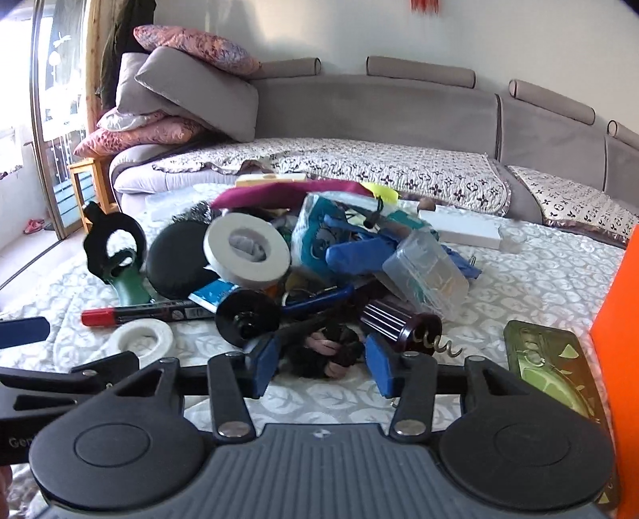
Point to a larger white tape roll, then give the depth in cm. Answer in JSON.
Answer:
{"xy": [248, 250], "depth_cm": 17.1}

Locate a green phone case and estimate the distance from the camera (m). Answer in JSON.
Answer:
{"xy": [547, 367], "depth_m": 0.126}

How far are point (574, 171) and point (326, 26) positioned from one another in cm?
123.6

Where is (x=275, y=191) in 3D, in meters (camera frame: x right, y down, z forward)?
(-0.036, -0.059, 0.205)

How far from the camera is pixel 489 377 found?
0.08m

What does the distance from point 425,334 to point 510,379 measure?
0.211 ft

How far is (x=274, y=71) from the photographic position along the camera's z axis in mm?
1056

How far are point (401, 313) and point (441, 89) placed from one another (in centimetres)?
116.0

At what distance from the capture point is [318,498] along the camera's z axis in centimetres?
3.8

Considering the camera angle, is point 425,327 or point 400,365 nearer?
point 400,365

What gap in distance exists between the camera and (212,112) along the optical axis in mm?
908

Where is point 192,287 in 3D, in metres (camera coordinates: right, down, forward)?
(-0.085, 0.008, 0.175)

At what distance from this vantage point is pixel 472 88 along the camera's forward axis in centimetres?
91.4

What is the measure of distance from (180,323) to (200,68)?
1074 millimetres

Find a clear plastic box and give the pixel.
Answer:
(427, 272)

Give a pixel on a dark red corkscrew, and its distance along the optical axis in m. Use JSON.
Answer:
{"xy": [403, 325], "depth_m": 0.135}

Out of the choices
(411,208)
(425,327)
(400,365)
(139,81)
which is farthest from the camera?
(139,81)

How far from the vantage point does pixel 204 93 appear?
0.86 metres

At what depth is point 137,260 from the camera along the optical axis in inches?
8.13

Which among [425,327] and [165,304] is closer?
[425,327]

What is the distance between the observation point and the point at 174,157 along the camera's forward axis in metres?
0.80
